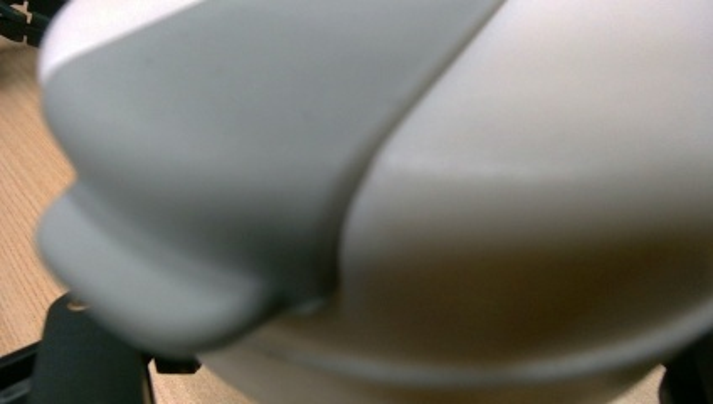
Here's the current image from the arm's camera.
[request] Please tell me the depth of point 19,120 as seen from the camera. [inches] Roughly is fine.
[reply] 10
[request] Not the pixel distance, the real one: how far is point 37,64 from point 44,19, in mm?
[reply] 42
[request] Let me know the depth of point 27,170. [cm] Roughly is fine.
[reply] 21
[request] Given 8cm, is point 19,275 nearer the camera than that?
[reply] No.
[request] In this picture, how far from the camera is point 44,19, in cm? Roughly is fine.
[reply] 28
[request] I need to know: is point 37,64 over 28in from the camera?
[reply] No.
